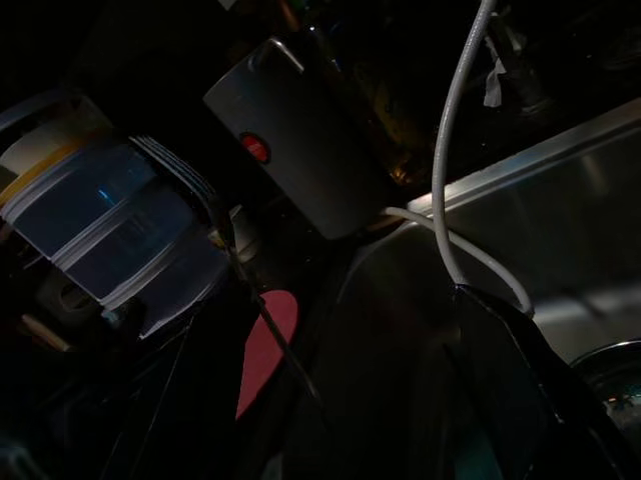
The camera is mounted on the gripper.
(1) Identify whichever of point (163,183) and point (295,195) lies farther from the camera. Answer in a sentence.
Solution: Point (163,183) sits farther back.
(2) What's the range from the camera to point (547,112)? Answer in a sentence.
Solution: The camera is 413 mm from point (547,112).
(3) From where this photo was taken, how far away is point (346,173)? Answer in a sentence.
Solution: The depth is 479 mm.
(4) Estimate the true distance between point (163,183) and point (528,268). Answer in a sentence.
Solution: I get 579 mm.
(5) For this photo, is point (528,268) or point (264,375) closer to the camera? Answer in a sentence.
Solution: Point (264,375) is nearer the lens.
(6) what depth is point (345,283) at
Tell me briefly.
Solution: Somewhere near 489 mm.
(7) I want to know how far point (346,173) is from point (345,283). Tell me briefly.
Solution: Around 133 mm, point to point.
